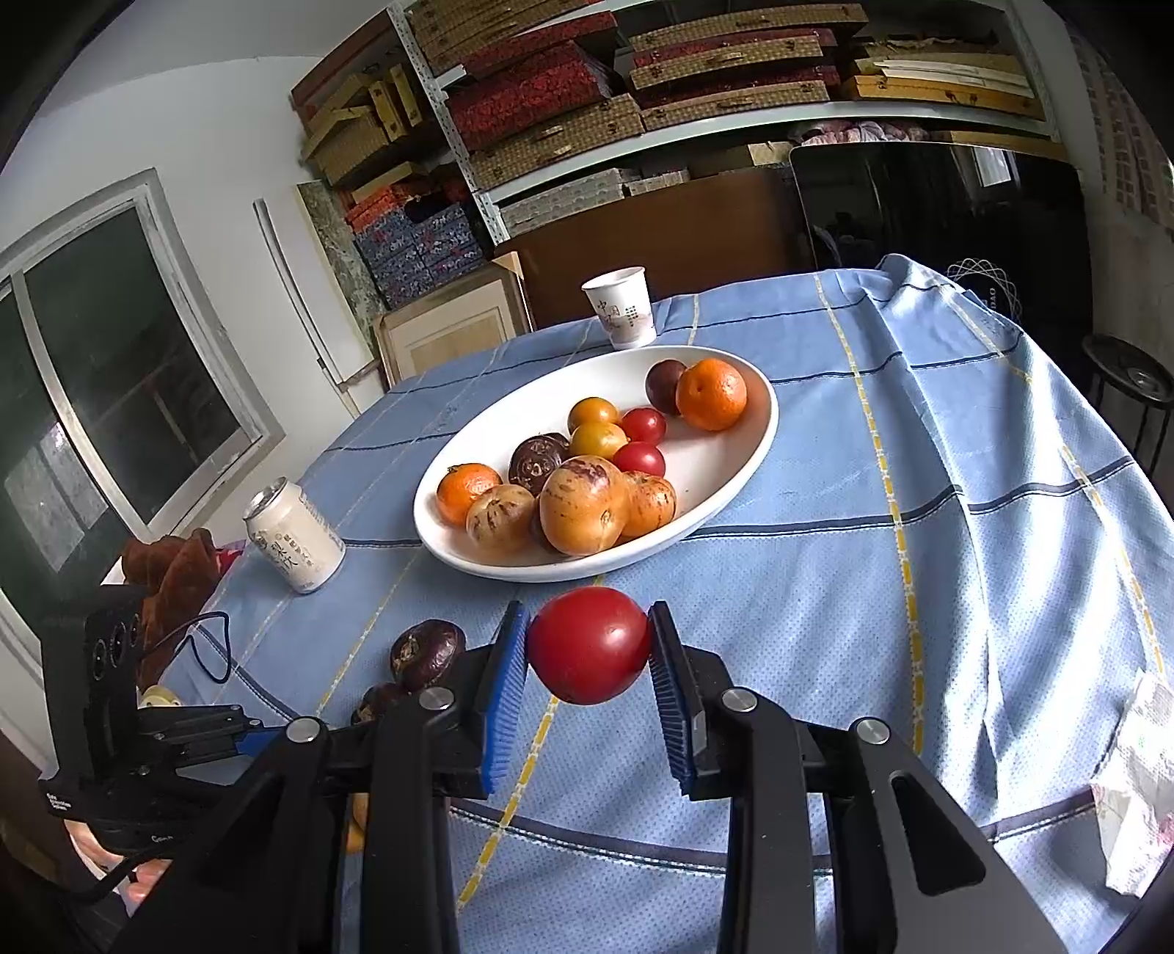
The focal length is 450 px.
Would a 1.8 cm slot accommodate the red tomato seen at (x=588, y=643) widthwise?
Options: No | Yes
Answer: No
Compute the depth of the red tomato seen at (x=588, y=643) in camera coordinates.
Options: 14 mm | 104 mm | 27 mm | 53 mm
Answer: 104 mm
